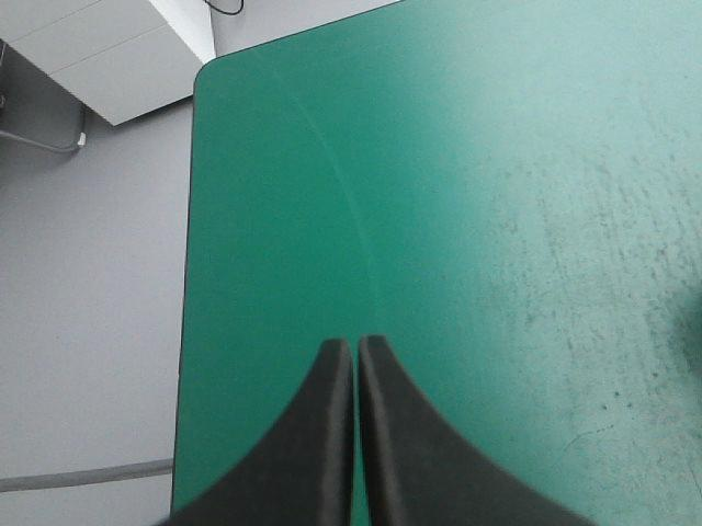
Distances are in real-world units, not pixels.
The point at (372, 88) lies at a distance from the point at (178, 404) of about 14 in.
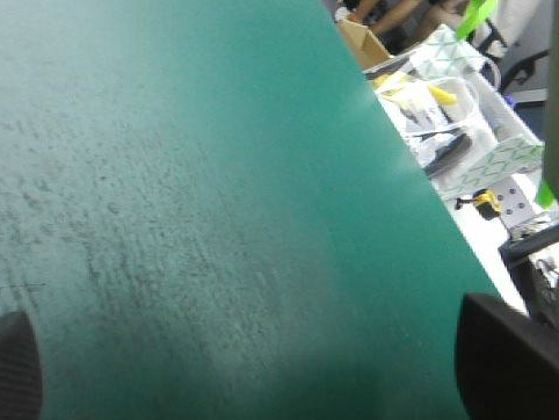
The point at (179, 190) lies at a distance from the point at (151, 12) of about 8 in.
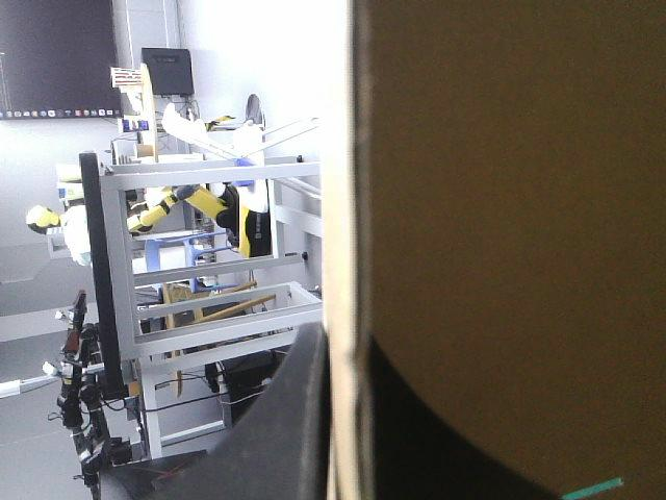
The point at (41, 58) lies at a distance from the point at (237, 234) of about 87 in.
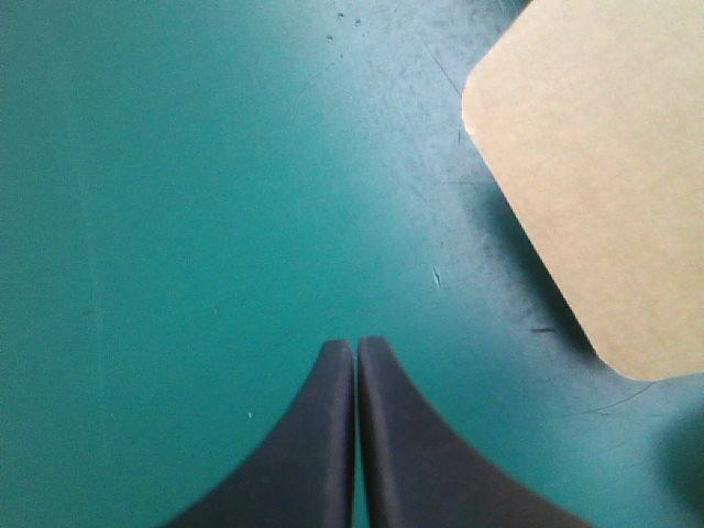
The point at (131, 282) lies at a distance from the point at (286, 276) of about 4 in.
